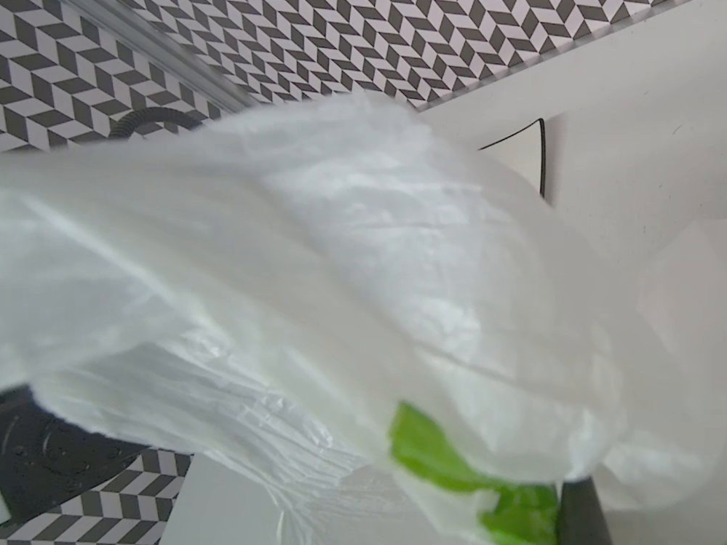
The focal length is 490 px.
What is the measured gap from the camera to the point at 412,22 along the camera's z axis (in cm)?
57.8

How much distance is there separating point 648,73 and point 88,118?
71.1 cm

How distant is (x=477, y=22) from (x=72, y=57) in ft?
1.740

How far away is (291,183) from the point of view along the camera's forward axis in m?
0.076

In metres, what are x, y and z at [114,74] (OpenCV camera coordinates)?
(-0.318, -0.258, 0.793)

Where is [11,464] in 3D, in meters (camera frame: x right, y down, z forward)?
(-0.148, 0.078, 0.295)

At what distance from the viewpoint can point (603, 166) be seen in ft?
1.272

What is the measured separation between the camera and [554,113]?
1.526ft

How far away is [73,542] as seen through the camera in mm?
740

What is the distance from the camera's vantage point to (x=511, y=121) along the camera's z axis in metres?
0.511

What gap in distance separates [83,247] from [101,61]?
817mm

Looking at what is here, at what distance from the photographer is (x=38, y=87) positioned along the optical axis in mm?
744

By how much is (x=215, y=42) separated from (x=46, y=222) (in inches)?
30.13

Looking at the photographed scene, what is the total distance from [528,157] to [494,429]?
43.6cm

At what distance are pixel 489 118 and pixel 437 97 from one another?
149 millimetres

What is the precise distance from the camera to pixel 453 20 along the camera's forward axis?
548 millimetres

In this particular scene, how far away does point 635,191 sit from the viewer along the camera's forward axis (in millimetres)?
353

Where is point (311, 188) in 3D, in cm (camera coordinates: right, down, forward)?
(-0.7, -1.1, 7.6)
